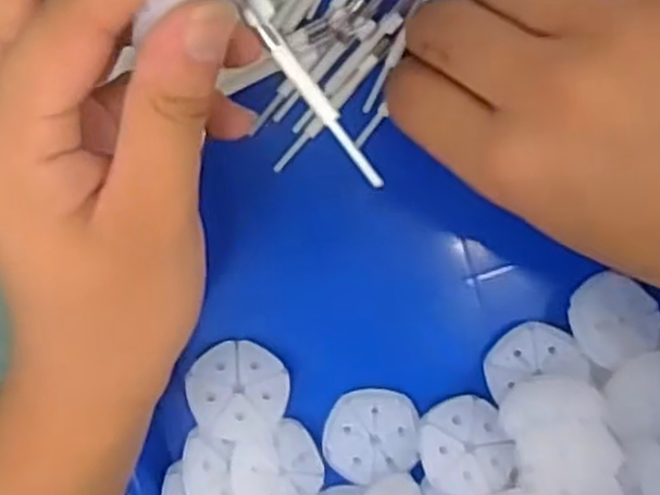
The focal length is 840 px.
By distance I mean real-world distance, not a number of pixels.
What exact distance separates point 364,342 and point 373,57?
0.367ft

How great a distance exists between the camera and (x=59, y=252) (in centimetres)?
21.7

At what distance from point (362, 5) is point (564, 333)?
14.9 centimetres

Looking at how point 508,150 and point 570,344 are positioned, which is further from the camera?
point 570,344

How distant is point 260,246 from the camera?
0.330 m

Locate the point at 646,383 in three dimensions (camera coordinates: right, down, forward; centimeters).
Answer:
(12.0, 5.2, 32.9)

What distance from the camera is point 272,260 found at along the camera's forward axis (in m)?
0.332

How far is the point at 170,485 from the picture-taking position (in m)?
0.312

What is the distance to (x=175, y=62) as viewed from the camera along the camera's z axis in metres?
0.206

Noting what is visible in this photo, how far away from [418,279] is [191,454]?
0.367 feet

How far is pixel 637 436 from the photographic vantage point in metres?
0.325

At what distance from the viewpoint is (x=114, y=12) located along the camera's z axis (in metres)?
0.208

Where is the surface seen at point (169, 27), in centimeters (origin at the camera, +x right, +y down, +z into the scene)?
(-3.9, -5.4, 20.3)

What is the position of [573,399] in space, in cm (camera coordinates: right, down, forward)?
(9.0, 5.6, 31.8)

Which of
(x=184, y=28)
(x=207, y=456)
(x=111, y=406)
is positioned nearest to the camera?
(x=184, y=28)

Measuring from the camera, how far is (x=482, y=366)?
33.8 centimetres

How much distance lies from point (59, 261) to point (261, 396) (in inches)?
4.81

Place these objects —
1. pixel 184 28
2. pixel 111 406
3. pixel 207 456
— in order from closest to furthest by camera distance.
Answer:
pixel 184 28 → pixel 111 406 → pixel 207 456

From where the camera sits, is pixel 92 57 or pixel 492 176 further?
pixel 492 176

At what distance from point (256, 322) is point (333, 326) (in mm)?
31

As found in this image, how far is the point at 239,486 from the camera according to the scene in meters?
0.313

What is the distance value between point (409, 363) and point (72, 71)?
0.612ft

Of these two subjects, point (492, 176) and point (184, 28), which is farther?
point (492, 176)
